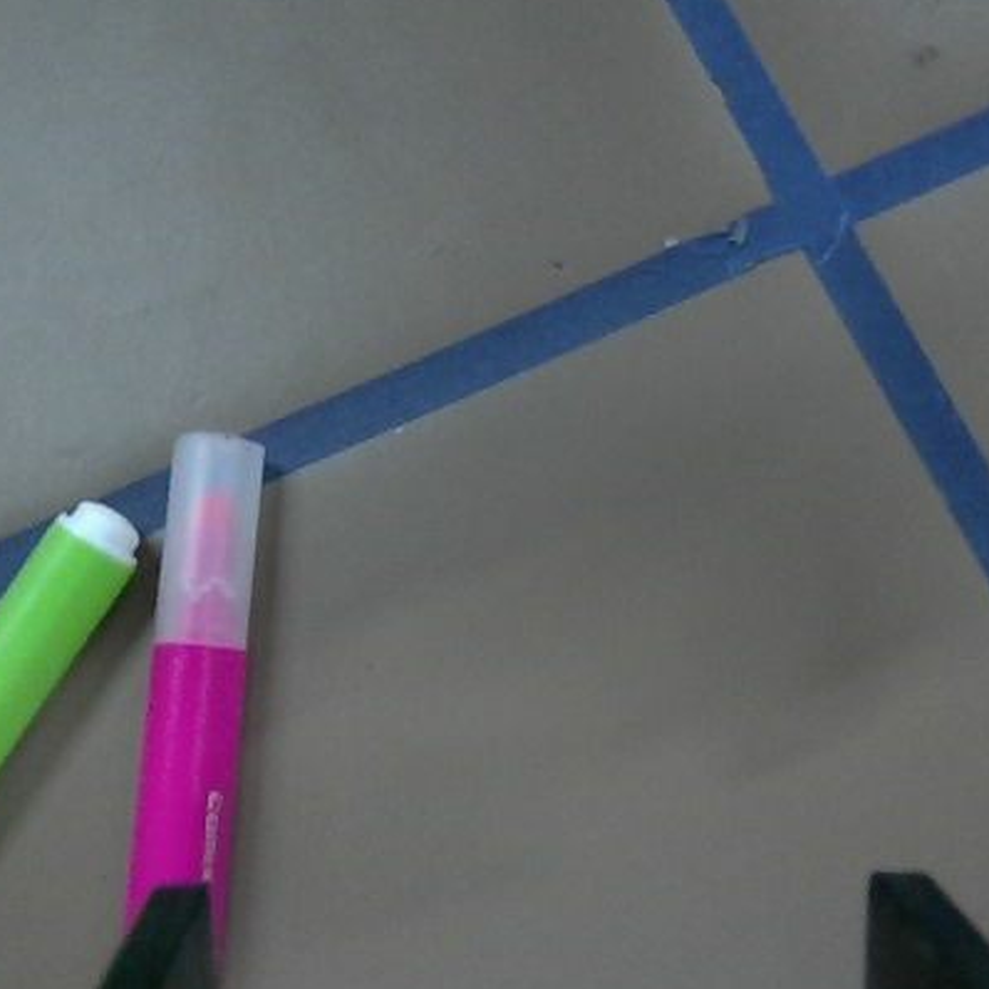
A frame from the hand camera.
the pink pen at pixel (214, 484) lateral offset from the jaws: left: 5 centimeters
Fingers up or down in cam image for the pink pen at pixel (214, 484): up
fingertip advance needed to reach the pink pen at pixel (214, 484): 4 centimeters
